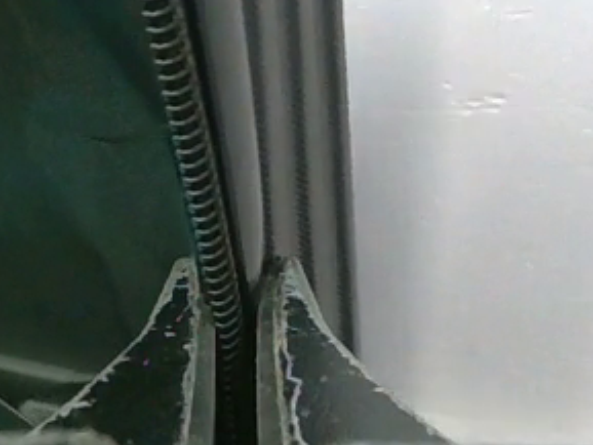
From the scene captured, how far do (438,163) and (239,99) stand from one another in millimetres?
297

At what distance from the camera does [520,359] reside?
43.3 cm

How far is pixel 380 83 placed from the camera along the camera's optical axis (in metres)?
0.385

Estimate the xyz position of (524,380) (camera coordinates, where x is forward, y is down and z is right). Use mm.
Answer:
(438, 76, 109)

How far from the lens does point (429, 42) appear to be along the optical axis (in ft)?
1.209

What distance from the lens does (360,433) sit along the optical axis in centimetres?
8.0

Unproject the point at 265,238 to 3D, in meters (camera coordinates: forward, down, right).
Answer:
(0.123, 0.002, -0.004)

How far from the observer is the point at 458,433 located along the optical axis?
1.525 ft

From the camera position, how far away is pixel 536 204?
38.9 centimetres

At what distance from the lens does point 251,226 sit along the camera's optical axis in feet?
0.379

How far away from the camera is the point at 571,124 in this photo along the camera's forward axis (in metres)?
0.366

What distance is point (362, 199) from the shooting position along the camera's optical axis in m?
0.417

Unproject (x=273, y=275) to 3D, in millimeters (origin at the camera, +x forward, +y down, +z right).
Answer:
(126, 7, -3)
